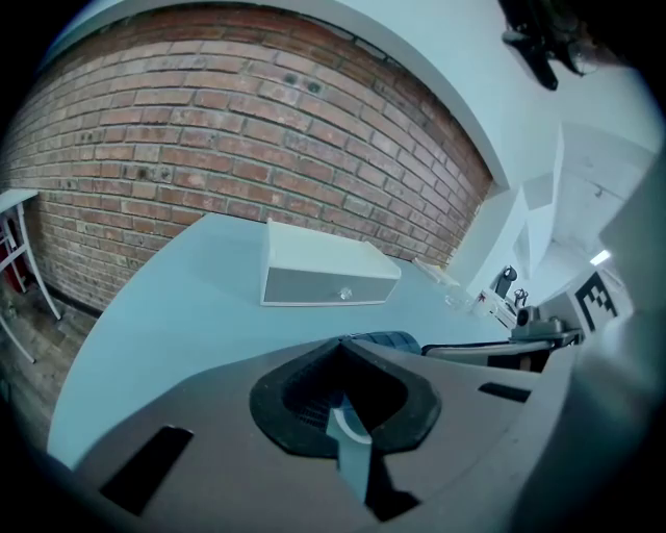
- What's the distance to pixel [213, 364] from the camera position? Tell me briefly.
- Somewhere near 11.3 centimetres.
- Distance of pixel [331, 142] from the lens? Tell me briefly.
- 39.3 centimetres, roughly.
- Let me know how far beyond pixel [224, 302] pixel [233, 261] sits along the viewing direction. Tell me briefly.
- Pixel [233, 261] is farther by 7.5 centimetres.
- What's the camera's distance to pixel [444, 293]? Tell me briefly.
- 53.2 centimetres, roughly.
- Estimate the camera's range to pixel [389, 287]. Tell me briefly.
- Looks like 29.3 centimetres.
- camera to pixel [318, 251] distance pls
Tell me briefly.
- 24.3 centimetres from the camera.
